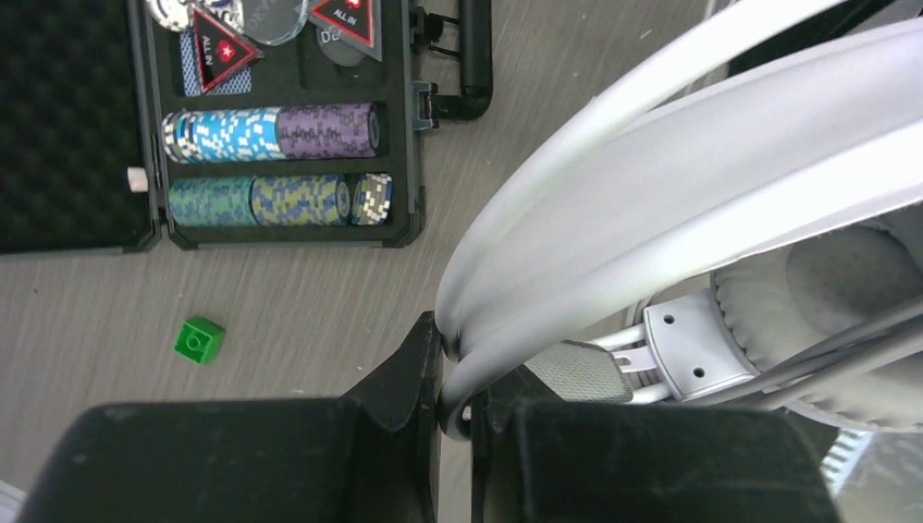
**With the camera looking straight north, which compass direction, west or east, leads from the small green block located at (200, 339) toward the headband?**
East

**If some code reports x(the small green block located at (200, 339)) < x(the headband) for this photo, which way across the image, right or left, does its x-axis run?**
Right

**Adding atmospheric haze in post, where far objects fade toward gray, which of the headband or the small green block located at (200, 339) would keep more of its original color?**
The headband

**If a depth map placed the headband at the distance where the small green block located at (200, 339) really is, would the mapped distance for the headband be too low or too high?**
Too high

